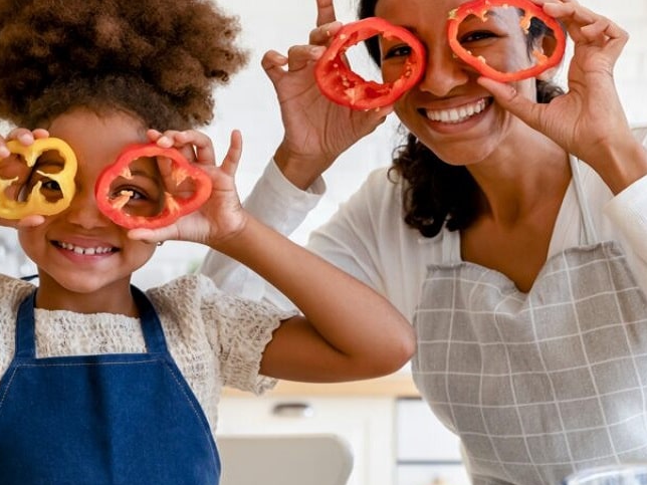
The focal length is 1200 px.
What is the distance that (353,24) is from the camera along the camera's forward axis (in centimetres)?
141

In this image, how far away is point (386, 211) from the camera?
1.76 meters

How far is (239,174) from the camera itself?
10.8ft

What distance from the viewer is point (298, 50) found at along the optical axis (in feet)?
5.08

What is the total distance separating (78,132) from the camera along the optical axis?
4.29 ft

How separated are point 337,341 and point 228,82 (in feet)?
1.21

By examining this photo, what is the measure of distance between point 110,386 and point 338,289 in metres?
0.28

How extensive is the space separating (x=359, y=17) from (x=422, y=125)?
0.85 feet

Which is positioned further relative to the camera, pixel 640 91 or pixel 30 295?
pixel 640 91

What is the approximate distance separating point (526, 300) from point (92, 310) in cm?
56

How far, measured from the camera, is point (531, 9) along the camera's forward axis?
4.49ft

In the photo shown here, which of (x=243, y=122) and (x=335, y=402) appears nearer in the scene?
(x=335, y=402)

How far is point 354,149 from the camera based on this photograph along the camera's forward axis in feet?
10.8

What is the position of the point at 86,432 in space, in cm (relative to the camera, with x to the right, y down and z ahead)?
(-26, 21, 130)

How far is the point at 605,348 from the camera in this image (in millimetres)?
1535

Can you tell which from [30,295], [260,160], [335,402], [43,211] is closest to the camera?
[43,211]

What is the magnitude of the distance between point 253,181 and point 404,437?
91cm

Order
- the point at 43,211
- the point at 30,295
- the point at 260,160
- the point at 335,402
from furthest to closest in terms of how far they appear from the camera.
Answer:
the point at 260,160 > the point at 335,402 > the point at 30,295 > the point at 43,211

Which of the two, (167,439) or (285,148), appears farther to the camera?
(285,148)

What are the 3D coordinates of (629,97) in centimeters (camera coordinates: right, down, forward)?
(85, -40, 335)

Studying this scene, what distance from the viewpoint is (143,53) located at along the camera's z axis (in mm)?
1366

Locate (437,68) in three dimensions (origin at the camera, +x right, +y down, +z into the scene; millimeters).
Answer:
(134, -204, 1406)

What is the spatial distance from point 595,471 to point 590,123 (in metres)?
0.55
